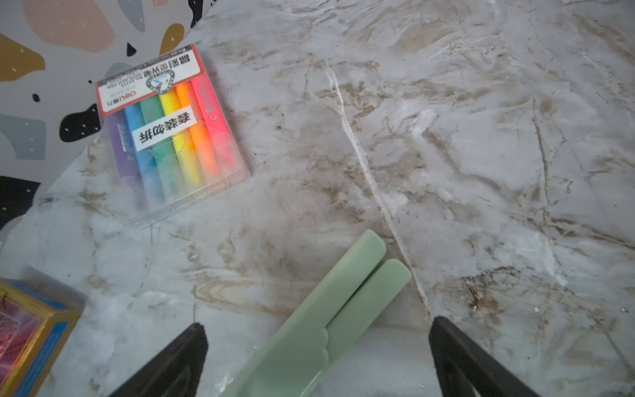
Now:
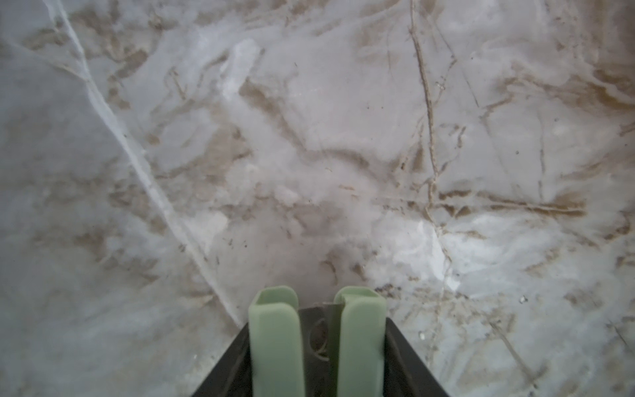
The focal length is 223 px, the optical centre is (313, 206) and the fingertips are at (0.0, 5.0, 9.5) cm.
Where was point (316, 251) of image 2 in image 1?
[461, 232]
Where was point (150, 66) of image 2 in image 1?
[375, 113]
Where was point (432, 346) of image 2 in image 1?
[544, 319]
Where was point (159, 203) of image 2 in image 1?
[370, 181]
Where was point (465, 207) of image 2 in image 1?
[572, 231]
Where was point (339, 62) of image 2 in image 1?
[484, 129]
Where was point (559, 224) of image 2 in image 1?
out of view
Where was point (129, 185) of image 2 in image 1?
[355, 168]
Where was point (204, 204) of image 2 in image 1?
[395, 188]
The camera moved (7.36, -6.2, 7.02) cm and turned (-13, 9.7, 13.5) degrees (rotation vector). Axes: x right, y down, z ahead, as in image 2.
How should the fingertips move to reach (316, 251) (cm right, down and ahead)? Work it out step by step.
In image 1: (461, 232)
Lens distortion: small
Without the rotation = (461, 232) rotated by (13, -9.7, -13.5) degrees = (410, 153)
Disparity in y = 153 - 251 = -98 px
Pixels from centre = 153 - 206 = -53 px
Depth = (focal length * move down - pixels from centre * move ahead) / disparity = (223 * (-6.2) - (-53) * 7.02) / (-98) = (-1382.6 - (-372.06)) / (-98) = -1010.54 / (-98) = 10.3 cm
Right of the camera ≈ 0.1 cm
Down from the camera ≈ 1.9 cm
Offset = (right, down, depth) - fingertips = (0.1, 1.9, 10.3) - (0.0, 5.0, 9.5) = (0.1, -3.1, 0.8) cm
Between the fingers? no
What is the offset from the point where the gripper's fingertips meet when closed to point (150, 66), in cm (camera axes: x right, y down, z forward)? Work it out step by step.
In image 1: (375, 113)
Lens distortion: small
Without the rotation = (375, 113) rotated by (13, -9.7, -13.5) degrees = (310, 41)
Disparity in x = 310 - 150 = 160 px
Pixels from centre = 310 - 313 = -3 px
Depth = (focal length * move right - pixels from centre * move ahead) / disparity = (223 * 7.36 - (-3) * 7.02) / 160 = (1641.28 - (-21.06)) / 160 = 1662.34 / 160 = 10.4 cm
Right of the camera ≈ -7.6 cm
Down from the camera ≈ -6.1 cm
Offset = (right, down, depth) - fingertips = (-7.6, -6.1, 10.4) - (0.0, 5.0, 9.5) = (-7.6, -11.1, 0.9) cm
Between the fingers? no
